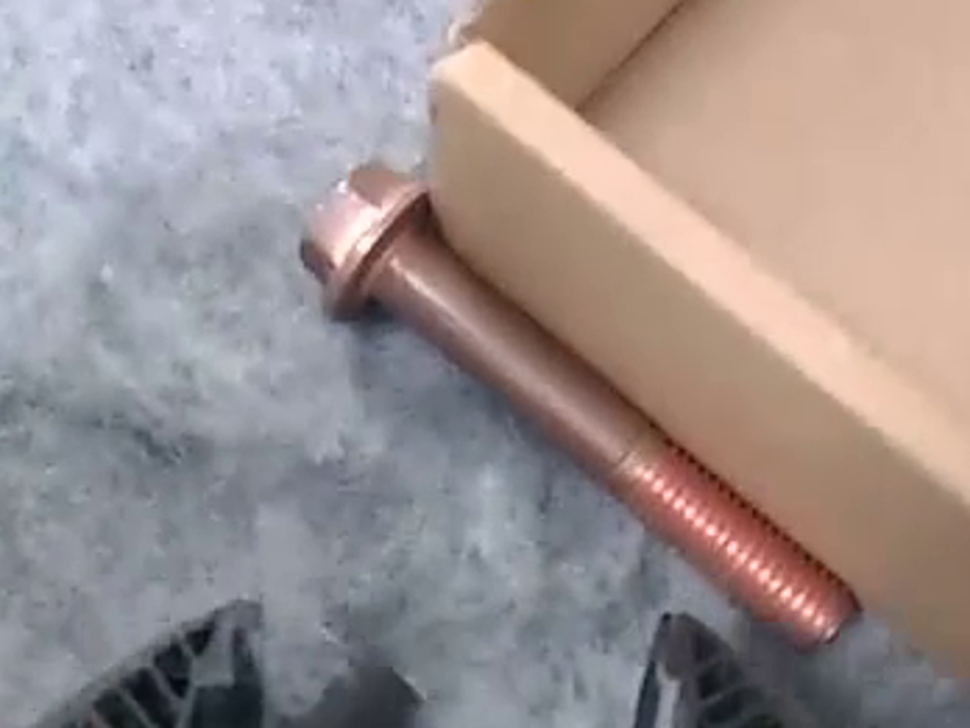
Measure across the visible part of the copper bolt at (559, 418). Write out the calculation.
Physical span ~ 7.0 cm
Edges: (331, 201), (771, 620)
Span in pixels = sqrt((771 - 331)**2 + (620 - 201)**2) = 608 px
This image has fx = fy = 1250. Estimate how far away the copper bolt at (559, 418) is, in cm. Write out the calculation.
Distance from the camera = focal length * physical span / span in pixels = 1250 * 7.0 / 608 = 14.4 cm
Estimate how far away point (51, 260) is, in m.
0.163
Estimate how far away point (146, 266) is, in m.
0.163
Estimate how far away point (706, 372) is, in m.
0.126
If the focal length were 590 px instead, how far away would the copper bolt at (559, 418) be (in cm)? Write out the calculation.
Distance from the camera = focal length * physical span / span in pixels = 590 * 7.0 / 608 = 6.8 cm
